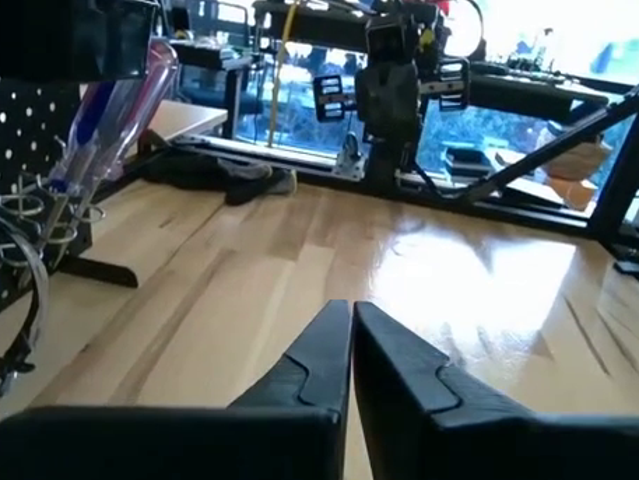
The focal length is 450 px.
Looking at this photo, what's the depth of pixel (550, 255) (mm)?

671 mm

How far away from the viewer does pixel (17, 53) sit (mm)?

188 mm

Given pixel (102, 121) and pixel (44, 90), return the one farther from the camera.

Pixel (44, 90)

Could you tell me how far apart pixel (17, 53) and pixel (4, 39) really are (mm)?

7 mm

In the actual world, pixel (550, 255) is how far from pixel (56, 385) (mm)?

639 mm

